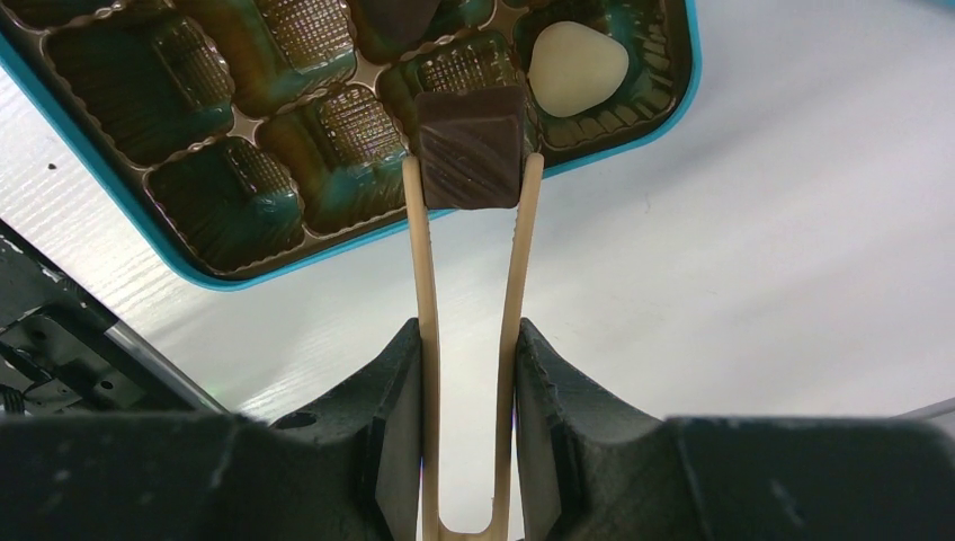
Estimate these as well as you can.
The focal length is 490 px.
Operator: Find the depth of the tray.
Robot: 7.3 inches
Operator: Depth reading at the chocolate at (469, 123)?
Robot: 4.2 inches
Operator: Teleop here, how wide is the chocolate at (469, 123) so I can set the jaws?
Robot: 0.9 inches
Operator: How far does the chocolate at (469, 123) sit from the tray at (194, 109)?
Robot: 5.3 inches
